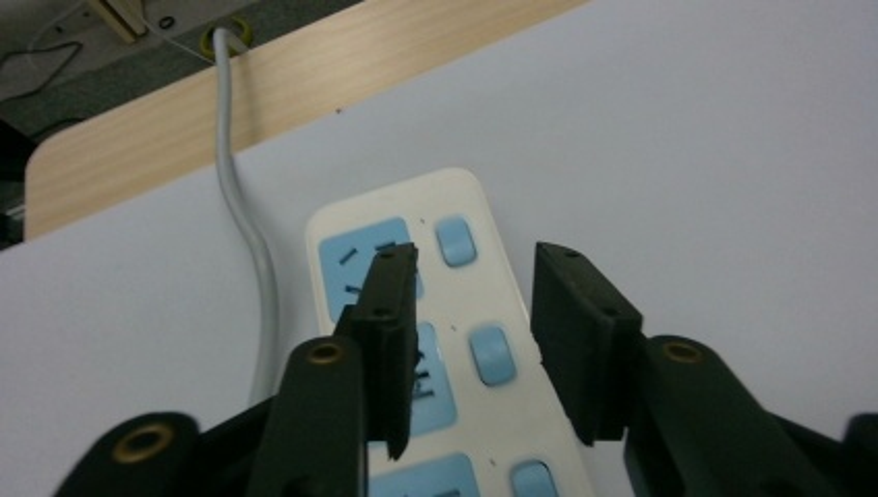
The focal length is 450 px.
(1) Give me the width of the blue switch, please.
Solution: Around 1.1 cm across.
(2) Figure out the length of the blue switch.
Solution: 1.9 cm, roughly.
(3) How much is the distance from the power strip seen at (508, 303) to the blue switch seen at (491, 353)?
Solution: Estimated: 1.8 cm.
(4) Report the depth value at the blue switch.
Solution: I'd estimate 14.4 cm.
